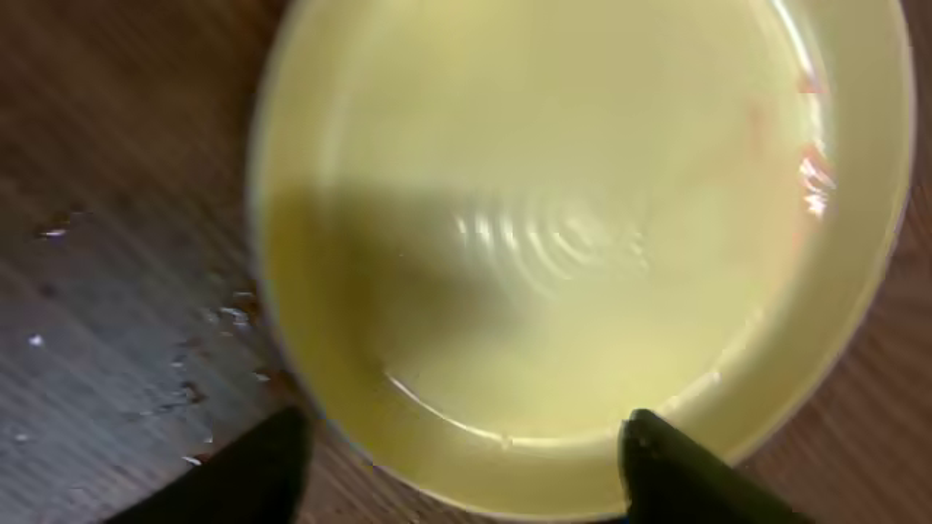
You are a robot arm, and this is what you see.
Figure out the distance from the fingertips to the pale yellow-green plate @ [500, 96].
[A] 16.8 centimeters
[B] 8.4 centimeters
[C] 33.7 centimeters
B

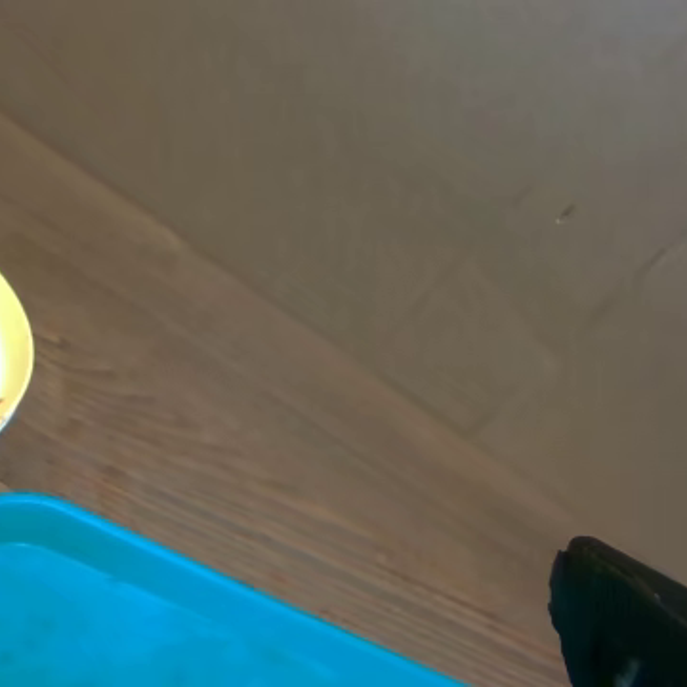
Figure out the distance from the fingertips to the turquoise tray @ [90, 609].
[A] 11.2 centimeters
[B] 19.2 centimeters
B

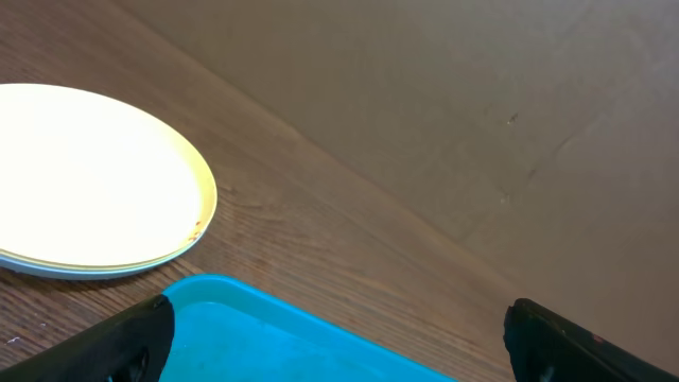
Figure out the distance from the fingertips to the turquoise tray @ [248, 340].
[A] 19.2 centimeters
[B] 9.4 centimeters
A

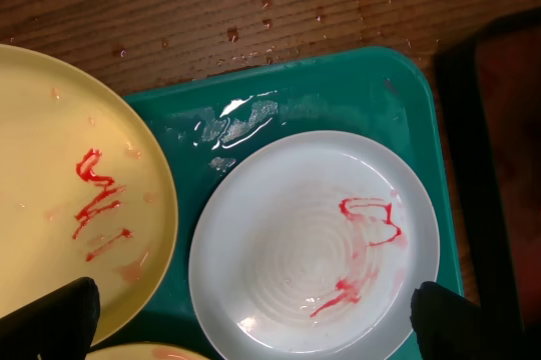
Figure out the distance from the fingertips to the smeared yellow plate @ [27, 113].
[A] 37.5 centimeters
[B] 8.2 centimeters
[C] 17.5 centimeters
C

